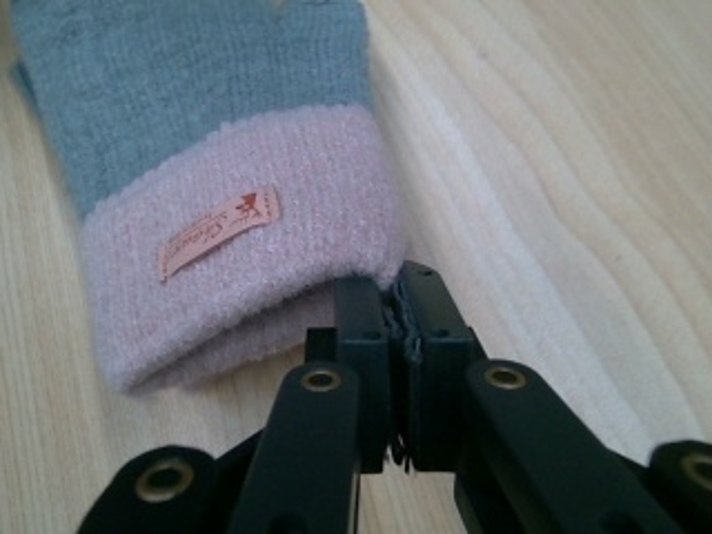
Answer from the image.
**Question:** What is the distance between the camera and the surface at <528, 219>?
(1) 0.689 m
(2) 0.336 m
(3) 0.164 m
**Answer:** (3)

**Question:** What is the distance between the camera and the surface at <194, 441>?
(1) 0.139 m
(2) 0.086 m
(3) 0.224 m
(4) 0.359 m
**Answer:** (1)

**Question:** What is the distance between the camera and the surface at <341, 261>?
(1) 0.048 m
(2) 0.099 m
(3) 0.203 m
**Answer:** (2)

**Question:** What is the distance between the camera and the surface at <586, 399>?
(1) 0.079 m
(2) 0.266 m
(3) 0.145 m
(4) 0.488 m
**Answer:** (3)

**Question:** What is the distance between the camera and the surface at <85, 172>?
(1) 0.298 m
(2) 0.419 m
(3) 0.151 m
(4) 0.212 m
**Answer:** (3)

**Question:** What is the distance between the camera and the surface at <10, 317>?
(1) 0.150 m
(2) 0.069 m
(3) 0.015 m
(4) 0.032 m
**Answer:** (1)

